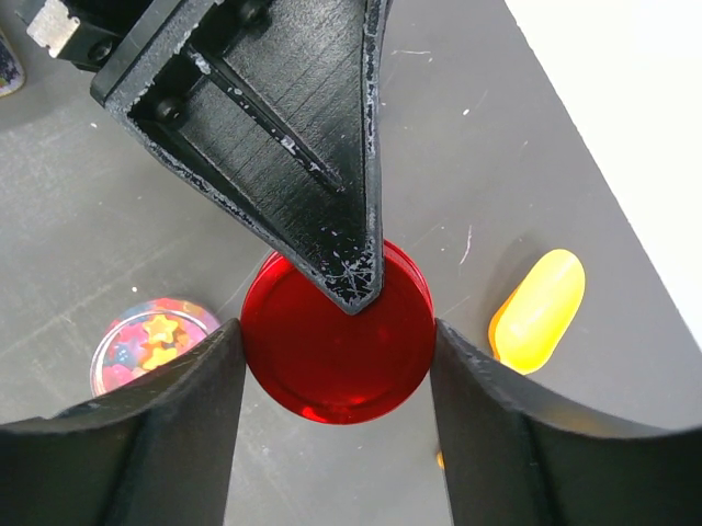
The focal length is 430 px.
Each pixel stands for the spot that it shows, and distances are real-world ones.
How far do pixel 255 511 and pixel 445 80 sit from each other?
1.413 feet

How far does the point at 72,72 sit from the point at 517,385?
0.38 meters

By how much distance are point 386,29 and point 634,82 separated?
10.23 inches

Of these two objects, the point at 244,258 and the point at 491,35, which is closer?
the point at 244,258

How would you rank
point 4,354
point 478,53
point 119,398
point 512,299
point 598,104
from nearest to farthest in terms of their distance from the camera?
point 119,398
point 4,354
point 512,299
point 478,53
point 598,104

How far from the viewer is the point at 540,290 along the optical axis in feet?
1.27

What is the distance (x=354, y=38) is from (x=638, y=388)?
1.785 ft

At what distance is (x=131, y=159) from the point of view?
333 millimetres

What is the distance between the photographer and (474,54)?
440 mm

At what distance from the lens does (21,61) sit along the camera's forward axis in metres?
0.31

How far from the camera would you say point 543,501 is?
0.205 ft

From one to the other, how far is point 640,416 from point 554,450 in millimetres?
541

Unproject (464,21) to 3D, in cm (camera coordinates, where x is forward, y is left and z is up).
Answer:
(43.8, -11.7, 25.3)

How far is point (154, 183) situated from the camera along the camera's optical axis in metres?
0.34

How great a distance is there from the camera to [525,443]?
6.8cm

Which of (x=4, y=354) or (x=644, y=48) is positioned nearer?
(x=4, y=354)

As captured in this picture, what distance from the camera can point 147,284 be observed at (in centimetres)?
33.2

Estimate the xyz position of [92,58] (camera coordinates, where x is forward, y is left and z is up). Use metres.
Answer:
(0.091, 0.055, 0.044)

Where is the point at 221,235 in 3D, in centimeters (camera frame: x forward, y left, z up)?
(35.2, 10.6, 2.6)

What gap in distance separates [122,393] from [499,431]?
0.07m

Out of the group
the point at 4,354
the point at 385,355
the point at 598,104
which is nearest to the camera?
the point at 385,355

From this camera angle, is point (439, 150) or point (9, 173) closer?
point (9, 173)

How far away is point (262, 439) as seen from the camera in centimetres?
35.4
